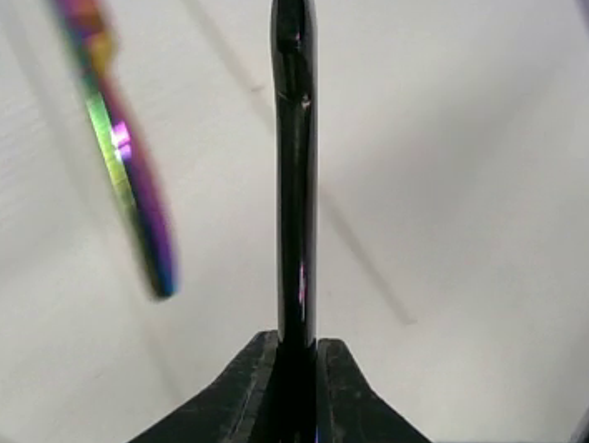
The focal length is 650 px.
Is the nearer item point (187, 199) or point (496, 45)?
point (187, 199)

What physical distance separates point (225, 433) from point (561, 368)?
0.389 meters

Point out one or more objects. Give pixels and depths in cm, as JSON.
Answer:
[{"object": "black serrated knife", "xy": [295, 165], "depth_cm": 11.2}]

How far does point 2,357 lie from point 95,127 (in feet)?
0.305

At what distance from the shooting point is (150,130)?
0.895 feet

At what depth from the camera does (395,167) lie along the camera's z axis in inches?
13.90

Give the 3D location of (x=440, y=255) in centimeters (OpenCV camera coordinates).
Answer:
(8.3, 2.0, 36.6)

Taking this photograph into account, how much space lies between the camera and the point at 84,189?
254mm

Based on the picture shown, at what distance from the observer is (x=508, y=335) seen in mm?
393

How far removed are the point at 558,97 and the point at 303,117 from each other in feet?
1.302

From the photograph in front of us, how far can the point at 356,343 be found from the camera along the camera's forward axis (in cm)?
32.2

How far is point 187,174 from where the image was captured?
0.280 metres

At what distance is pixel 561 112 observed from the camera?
0.455 m

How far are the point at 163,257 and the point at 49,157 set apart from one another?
0.057 meters

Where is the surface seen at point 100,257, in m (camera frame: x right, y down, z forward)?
(-0.074, 0.014, 0.254)

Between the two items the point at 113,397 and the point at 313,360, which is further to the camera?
the point at 113,397

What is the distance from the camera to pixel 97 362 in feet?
0.812

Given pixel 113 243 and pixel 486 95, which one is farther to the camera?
pixel 486 95
